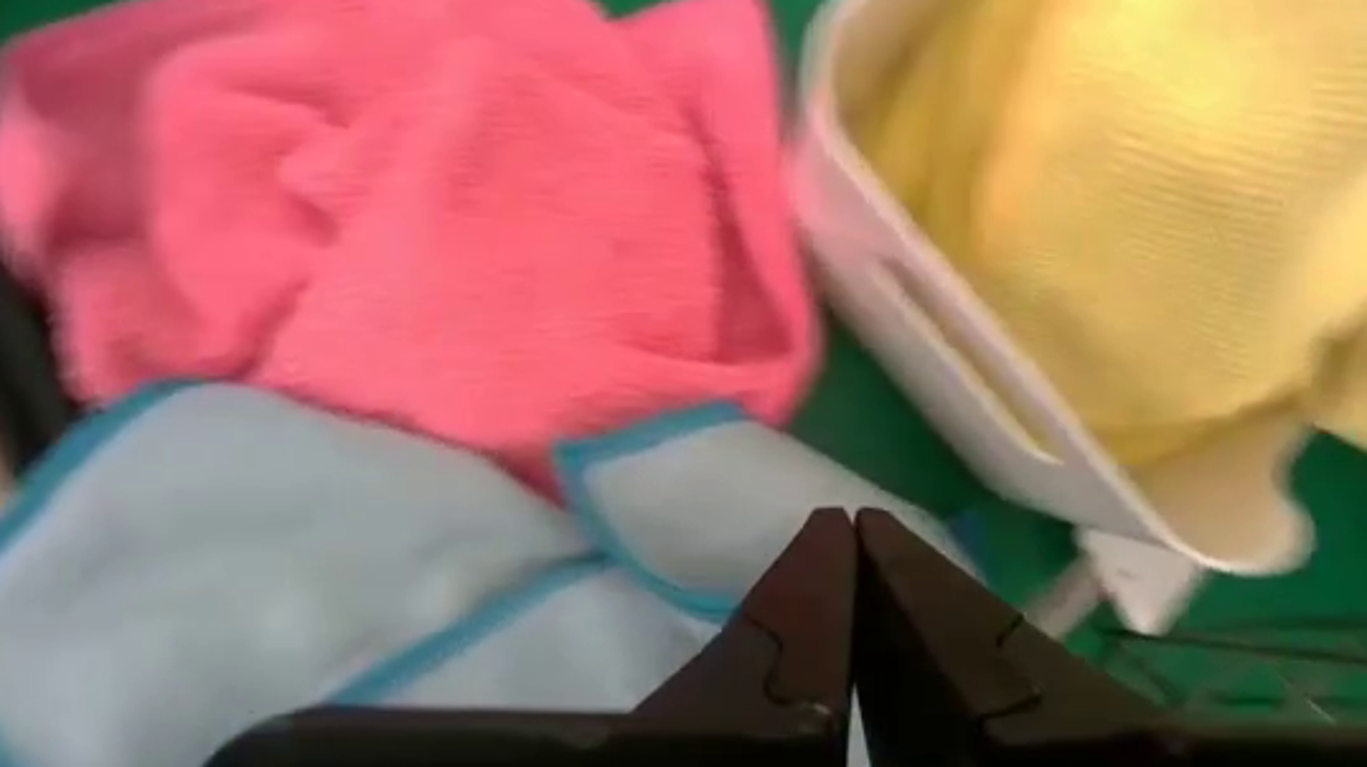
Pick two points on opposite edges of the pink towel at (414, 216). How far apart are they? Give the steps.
Real size: about 17.8 cm
Endpoints: (20, 277), (778, 161)
Apparent size = sqrt((778 - 20)^2 + (277 - 161)^2) = 767 px
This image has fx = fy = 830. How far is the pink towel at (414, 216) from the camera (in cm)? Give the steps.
Depth = focal length * real size / apparent size = 830 * 17.8 / 767 = 19.3 cm
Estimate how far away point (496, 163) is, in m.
0.19
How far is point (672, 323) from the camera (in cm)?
20.5
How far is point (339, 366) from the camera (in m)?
0.18
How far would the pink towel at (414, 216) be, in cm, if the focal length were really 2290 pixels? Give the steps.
Depth = focal length * real size / apparent size = 2290 * 17.8 / 767 = 53.1 cm
